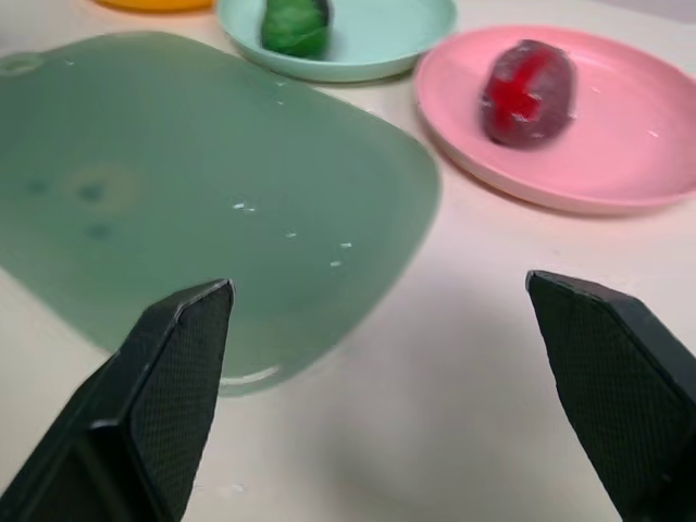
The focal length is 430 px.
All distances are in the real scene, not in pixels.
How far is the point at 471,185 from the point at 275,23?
17.9 cm

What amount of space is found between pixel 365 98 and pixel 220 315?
9.95 inches

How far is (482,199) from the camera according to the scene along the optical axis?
248 millimetres

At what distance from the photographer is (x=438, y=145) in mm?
275

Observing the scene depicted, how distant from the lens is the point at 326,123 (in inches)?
11.25

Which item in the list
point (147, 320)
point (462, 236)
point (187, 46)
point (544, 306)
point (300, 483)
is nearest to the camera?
point (147, 320)

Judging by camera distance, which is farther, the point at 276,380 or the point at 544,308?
the point at 276,380

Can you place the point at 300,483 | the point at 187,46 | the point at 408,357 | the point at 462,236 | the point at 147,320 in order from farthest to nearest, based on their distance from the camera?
the point at 187,46
the point at 462,236
the point at 408,357
the point at 300,483
the point at 147,320

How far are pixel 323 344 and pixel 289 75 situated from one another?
214mm

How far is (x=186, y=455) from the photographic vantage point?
0.07 meters

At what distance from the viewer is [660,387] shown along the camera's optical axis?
6.0 centimetres

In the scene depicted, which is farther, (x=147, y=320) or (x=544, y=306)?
(x=544, y=306)

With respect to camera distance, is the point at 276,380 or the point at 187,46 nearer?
the point at 276,380

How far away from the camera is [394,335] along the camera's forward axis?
0.20 m

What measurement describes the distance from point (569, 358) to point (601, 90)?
0.30 meters

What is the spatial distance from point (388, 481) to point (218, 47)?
1.116 feet

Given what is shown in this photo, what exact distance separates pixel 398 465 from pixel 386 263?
0.09 meters

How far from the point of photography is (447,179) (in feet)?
0.84

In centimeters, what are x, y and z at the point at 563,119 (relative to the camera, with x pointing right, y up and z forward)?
(13.7, 8.7, 26.3)

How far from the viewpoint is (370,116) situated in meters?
0.29

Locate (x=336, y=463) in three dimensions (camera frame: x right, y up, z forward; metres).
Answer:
(-0.002, -0.077, 0.161)

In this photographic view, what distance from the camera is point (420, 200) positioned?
0.801 ft

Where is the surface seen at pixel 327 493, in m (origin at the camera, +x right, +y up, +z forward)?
(-0.005, -0.084, 0.155)
